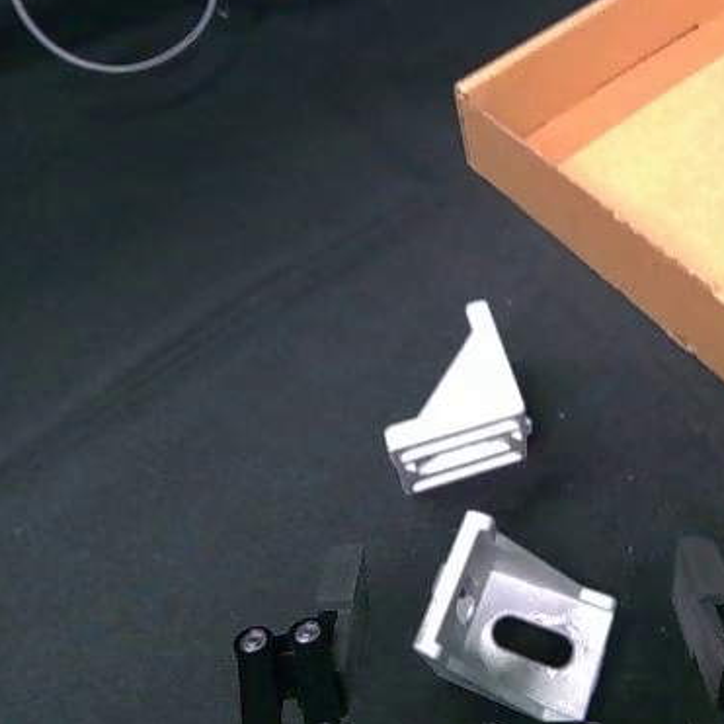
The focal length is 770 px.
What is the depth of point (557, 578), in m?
0.21
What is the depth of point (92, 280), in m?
0.31
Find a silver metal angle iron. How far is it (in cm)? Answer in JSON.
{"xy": [514, 633], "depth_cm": 20.8}
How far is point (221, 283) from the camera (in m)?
0.30
